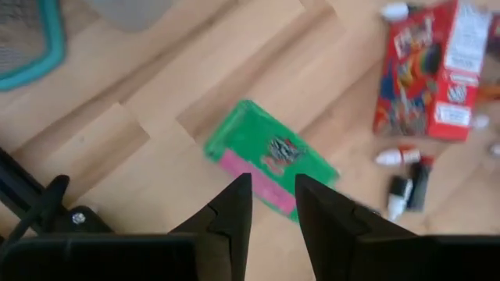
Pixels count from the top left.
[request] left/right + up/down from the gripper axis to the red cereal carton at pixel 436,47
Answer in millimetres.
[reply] right: 153 mm, then up: 59 mm
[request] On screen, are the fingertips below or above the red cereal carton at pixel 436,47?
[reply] below
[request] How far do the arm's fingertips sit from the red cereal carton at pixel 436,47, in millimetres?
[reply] 216 mm
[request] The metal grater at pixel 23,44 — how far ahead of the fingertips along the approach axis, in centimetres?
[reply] 11.4 cm
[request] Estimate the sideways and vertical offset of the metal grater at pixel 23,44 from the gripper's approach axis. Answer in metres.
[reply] left: 0.190 m, then up: 0.061 m
